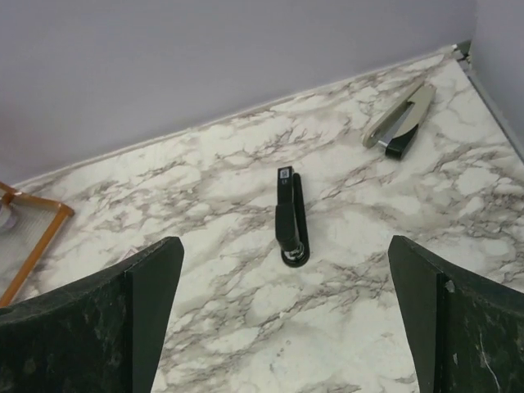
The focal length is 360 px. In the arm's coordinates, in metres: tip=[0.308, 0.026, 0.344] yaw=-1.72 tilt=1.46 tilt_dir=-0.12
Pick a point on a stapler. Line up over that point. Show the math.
Stapler: pixel (392, 131)
Where the gripper would land: (368, 365)
Error right in the image ~ 0.076 m
Error up in the image ~ 0.326 m
Image right, in the arm's axes = (cos(yaw), sin(yaw)) = (cos(-1.72), sin(-1.72)) = (-0.149, -0.989)
Image up, in the arm's axes = (-sin(yaw), cos(yaw)) = (0.989, -0.149)
Move = error right * image right + error up * image up = 0.076 * (-0.149, -0.989) + 0.326 * (0.989, -0.149) = (0.311, -0.124) m
Goal = tip + move = (0.308, 0.026) + (0.311, -0.124) = (0.619, -0.098) m
Distance to move = sqrt(0.311**2 + (-0.124)**2) = 0.335 m
Lined up before moving (within 0.02 m)? 0.335 >= 0.02, so no
